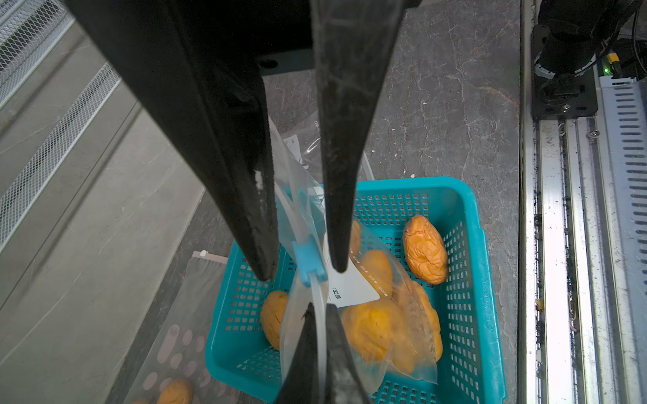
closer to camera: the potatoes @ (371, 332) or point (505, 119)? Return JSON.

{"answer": "potatoes @ (371, 332)"}

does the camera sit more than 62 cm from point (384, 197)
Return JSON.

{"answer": false}

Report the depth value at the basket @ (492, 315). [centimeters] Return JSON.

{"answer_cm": 21.3}

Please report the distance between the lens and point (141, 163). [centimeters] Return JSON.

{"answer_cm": 54.6}

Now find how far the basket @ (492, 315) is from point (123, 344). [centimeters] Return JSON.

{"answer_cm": 75.5}

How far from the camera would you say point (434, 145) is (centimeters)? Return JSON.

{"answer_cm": 42.1}

